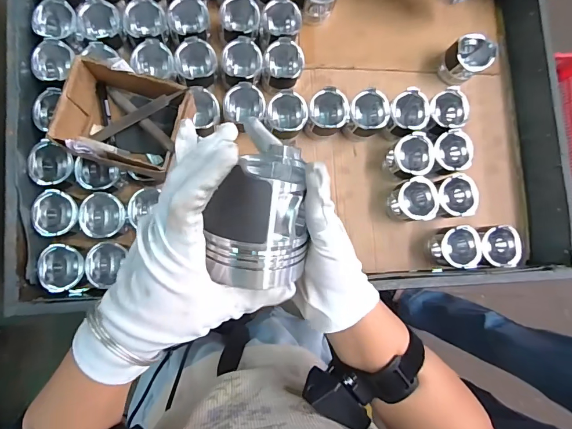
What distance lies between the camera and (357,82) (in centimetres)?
87.6

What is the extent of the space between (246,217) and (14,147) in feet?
2.038

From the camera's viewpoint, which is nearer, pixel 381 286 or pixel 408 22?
pixel 381 286

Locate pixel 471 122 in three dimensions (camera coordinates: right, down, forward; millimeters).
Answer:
(421, -209, 898)

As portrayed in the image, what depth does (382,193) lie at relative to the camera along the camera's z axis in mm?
854

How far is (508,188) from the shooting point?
2.987ft

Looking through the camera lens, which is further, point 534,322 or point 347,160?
point 534,322

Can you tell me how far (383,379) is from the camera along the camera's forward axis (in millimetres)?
312

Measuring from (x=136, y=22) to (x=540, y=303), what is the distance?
83.55 inches

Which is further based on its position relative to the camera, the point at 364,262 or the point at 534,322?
the point at 534,322

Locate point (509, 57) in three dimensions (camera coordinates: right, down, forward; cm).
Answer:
(53.2, -37.5, 95.1)

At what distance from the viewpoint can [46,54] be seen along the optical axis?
71.1cm

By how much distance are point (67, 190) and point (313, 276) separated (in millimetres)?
613

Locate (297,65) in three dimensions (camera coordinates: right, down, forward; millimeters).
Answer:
(21, -306, 784)

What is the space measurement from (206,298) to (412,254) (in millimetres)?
700

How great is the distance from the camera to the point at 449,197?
2.761 ft

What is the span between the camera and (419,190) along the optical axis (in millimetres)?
812

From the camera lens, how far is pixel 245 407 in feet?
1.096

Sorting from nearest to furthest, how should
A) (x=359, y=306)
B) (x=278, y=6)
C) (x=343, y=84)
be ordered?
(x=359, y=306)
(x=278, y=6)
(x=343, y=84)

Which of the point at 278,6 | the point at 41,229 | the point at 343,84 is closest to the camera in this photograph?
the point at 41,229

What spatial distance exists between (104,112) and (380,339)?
609 millimetres

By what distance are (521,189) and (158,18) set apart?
2.902ft

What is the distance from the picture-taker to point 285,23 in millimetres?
813
